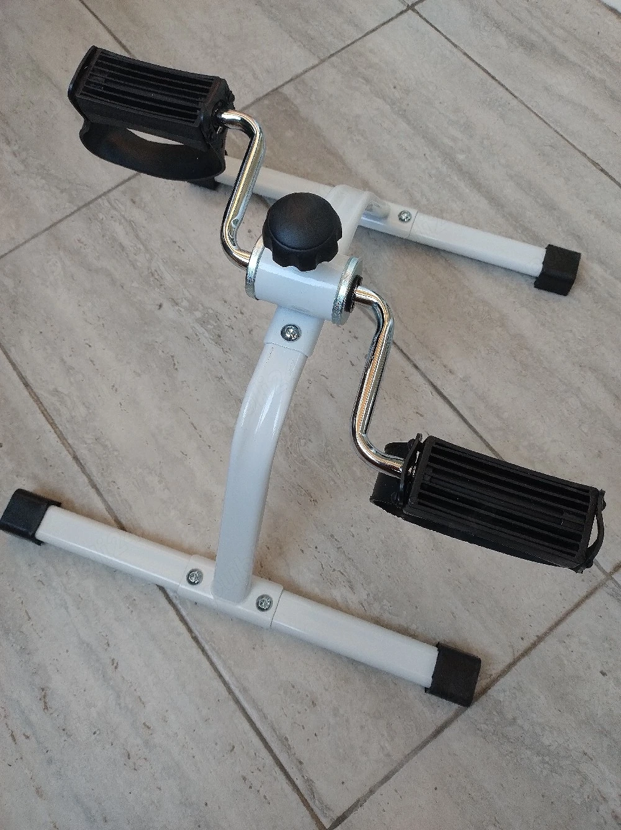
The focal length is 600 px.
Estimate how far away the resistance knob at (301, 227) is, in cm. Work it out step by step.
Edge pixels: (261, 232), (341, 232)
Real span ≈ 4.4 cm
Span in the image = 341 - 261 = 80 px
Depth = focal length × real span / span in the image = 600 × 4.4 / 80 = 33.0 cm
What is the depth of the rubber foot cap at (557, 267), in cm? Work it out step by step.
Edge pixels: (564, 248), (551, 293)
Real span ≈ 4.5 cm
Span in the image = √((564 - 551)² + (293 - 248)²) = 47 px
Depth = focal length × real span / span in the image = 600 × 4.5 / 47 = 57.4 cm
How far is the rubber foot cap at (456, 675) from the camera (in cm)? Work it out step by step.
Edge pixels: (460, 651), (447, 700)
Real span ≈ 4.0 cm
Span in the image = √((460 - 447)² + (700 - 651)²) = 51 px
Depth = focal length × real span / span in the image = 600 × 4.0 / 51 = 47.1 cm
